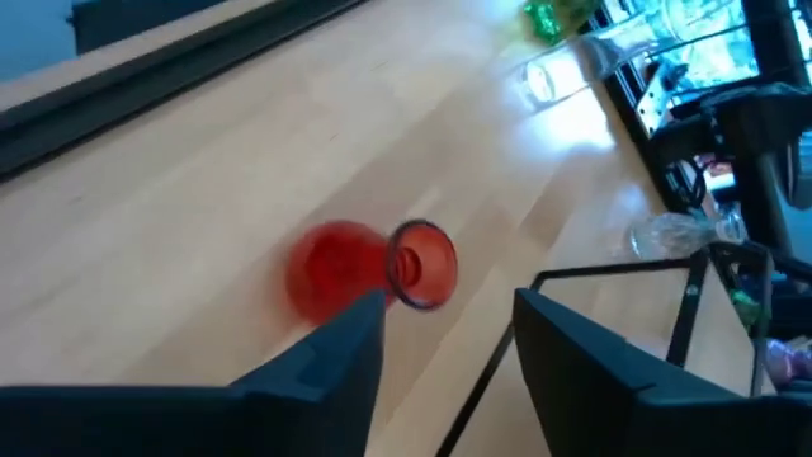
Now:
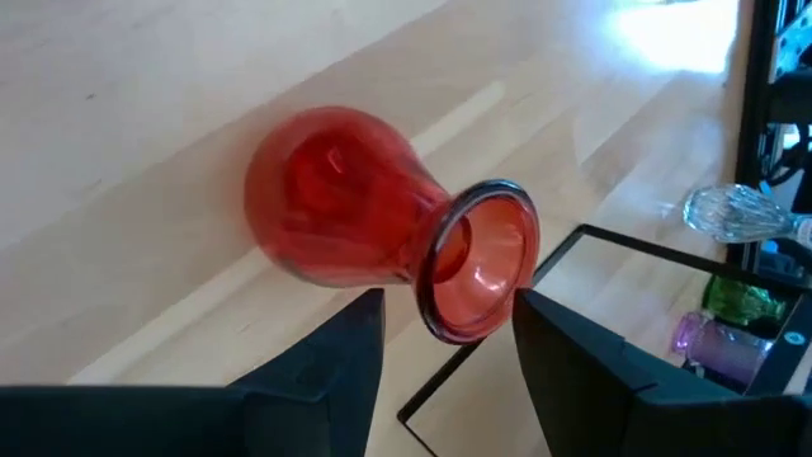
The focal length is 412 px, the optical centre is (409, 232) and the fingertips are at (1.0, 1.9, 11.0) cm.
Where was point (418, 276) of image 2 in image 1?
[390, 286]
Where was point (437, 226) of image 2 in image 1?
[388, 255]
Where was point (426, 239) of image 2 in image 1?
[384, 265]
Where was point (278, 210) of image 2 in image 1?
[309, 289]
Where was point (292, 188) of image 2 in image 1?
[313, 275]
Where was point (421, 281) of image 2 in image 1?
[392, 286]
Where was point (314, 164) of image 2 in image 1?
[324, 255]
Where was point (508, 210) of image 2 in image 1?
[429, 235]
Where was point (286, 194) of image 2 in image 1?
[310, 280]
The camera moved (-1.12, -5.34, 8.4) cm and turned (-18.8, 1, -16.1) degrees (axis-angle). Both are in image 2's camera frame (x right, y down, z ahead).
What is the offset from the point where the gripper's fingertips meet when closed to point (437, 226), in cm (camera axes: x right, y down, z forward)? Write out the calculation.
Match in image 1: (388, 255)
Lens distortion: small
With the camera's turn undone = (388, 255) rotated by (18.8, -1, 16.1) degrees = (394, 111)
Shift in y = 111 - 226 = -115 px
Pixels from centre = 111 - 232 = -121 px
Depth = (focal length * move down - pixels from centre * move ahead) / shift = (412 * (-5.34) - (-121) * 8.4) / (-115) = (-2200.08 - (-1016.4)) / (-115) = -1183.68 / (-115) = 10.3 cm
Right of the camera = (x - centre x) * depth / focal length = (437 - 409) * 10.3 / 412 = 0.7 cm
Down from the camera = (y - centre y) * depth / focal length = (226 - 232) * 10.3 / 412 = -0.2 cm
Offset = (right, down, depth) - fingertips = (0.7, -0.2, 10.3) - (1.0, 1.9, 11.0) = (-0.3, -2.1, -0.7) cm
Between the fingers? no
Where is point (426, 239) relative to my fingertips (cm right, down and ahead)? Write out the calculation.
Match in image 1: (384, 265)
Lens distortion: small
With the camera's turn undone = (384, 265) rotated by (18.8, -1, 16.1) degrees = (387, 120)
Shift in y = 120 - 239 = -119 px
Pixels from centre = 120 - 232 = -112 px
Depth = (focal length * move down - pixels from centre * move ahead) / shift = (412 * (-5.34) - (-112) * 8.4) / (-119) = (-2200.08 - (-940.8)) / (-119) = -1259.28 / (-119) = 10.6 cm
Right of the camera = (x - centre x) * depth / focal length = (426 - 409) * 10.6 / 412 = 0.4 cm
Down from the camera = (y - centre y) * depth / focal length = (239 - 232) * 10.6 / 412 = 0.2 cm
Offset = (right, down, depth) - fingertips = (0.4, 0.2, 10.6) - (1.0, 1.9, 11.0) = (-0.6, -1.7, -0.4) cm
Between the fingers? maybe
